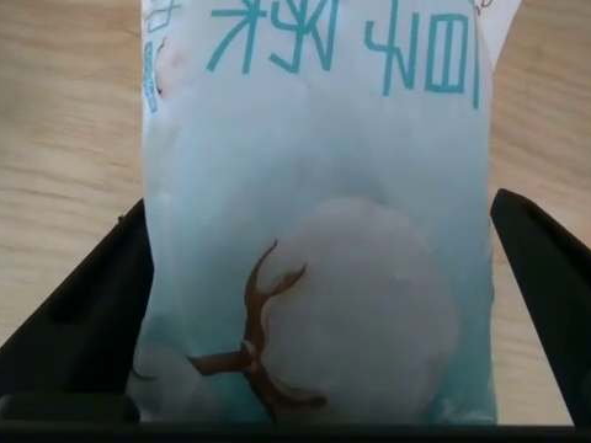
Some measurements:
Comparing pixel 310,276 with pixel 522,320, the object at greater depth is pixel 522,320.
Comparing pixel 187,190 with pixel 76,106, the object at greater depth is pixel 76,106.
Pixel 521,90 appears at a camera distance of 16.0 centimeters.
Along the camera's viewing axis, pixel 100,182 is 15.0 centimeters out.
The estimated distance from pixel 522,320 to pixel 310,276 is 11.9 centimeters.
The vector from pixel 521,90 to pixel 124,129 has a length of 15.6 centimeters.
Measured from the camera, pixel 124,129 is 15.2 centimeters away.
